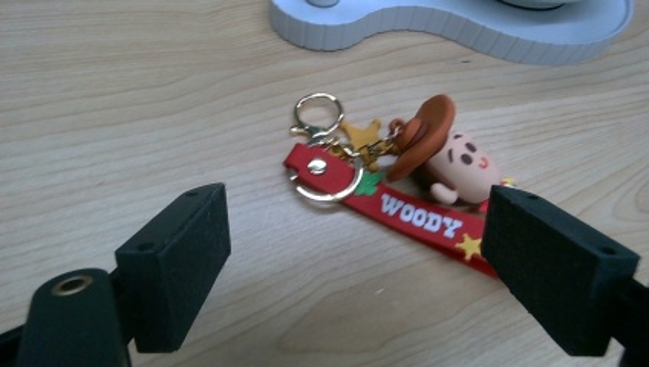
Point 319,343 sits 4.4 in from the camera.
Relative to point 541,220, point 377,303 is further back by 1.8 in.
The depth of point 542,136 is 6.8 in.
